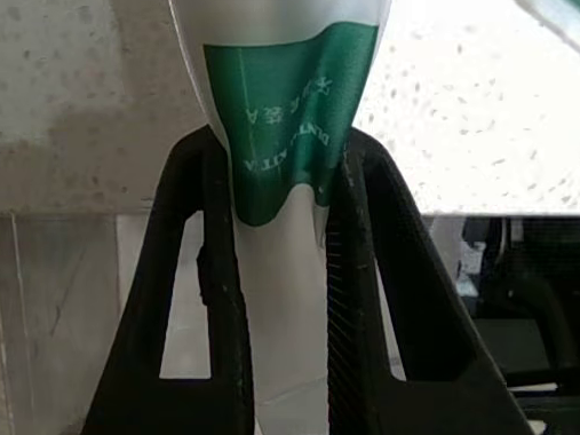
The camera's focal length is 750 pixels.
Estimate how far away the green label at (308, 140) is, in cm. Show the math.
Physical span ~ 2.6 cm
Endpoints: (291, 43), (319, 204)
Apparent span = sqrt((319 - 291)**2 + (204 - 43)**2) = 163 px
Distance = focal length * physical span / apparent span = 750 * 2.6 / 163 = 12.0 cm
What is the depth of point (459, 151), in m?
0.244
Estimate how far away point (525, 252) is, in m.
0.995
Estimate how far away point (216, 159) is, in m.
0.122
